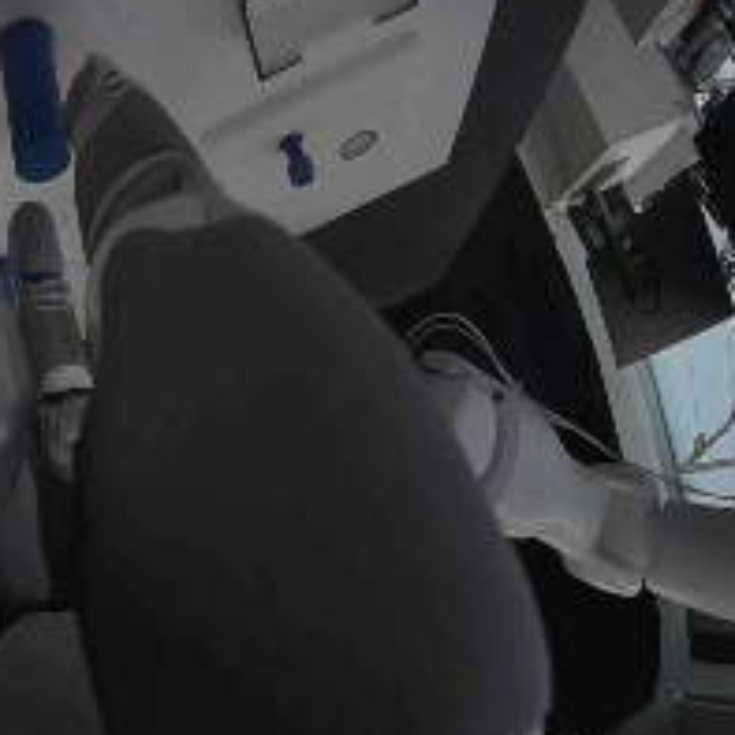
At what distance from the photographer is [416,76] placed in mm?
254

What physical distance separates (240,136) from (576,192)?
1.73 meters

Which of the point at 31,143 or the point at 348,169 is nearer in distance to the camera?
the point at 31,143

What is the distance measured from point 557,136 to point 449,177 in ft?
4.58

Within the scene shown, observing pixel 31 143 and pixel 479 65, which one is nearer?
pixel 31 143

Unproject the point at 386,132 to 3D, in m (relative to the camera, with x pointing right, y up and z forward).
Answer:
(0.016, 0.108, 0.290)

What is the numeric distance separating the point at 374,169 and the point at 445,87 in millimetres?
67

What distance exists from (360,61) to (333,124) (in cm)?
3.5

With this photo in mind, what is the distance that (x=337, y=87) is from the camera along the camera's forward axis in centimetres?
22.2

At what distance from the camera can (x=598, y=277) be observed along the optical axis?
6.064ft

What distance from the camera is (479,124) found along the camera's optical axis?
361 mm

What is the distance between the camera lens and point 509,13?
0.25 meters

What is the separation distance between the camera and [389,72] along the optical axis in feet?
0.77

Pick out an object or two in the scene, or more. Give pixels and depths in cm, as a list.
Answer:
- small blue peg (35,95): 10.1 cm

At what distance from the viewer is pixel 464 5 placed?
22.6cm

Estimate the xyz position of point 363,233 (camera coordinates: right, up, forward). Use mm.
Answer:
(-1, 92, 439)

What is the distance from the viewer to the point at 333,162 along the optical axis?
0.942ft
